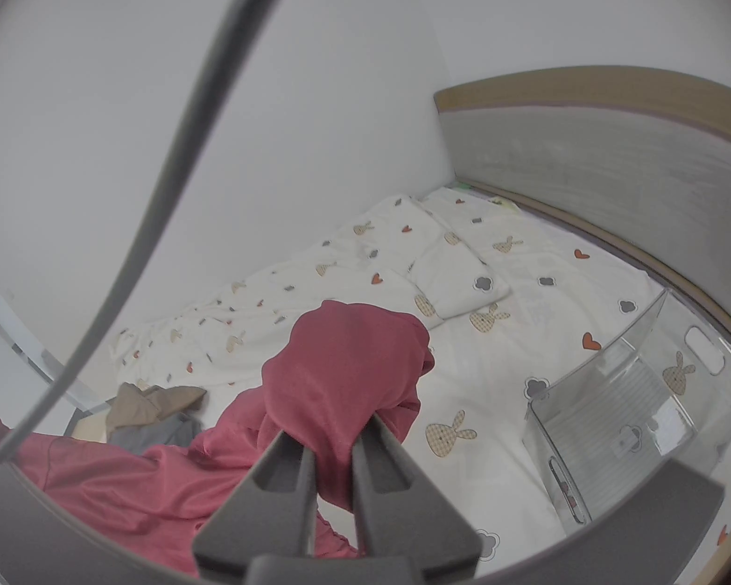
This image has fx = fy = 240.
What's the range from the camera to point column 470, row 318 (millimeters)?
533mm.
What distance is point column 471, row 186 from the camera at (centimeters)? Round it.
100cm.
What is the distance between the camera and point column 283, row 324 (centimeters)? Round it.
62cm.
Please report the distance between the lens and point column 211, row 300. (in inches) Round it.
39in.
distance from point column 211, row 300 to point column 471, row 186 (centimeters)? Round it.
130cm.
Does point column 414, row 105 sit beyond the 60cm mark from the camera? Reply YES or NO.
YES.
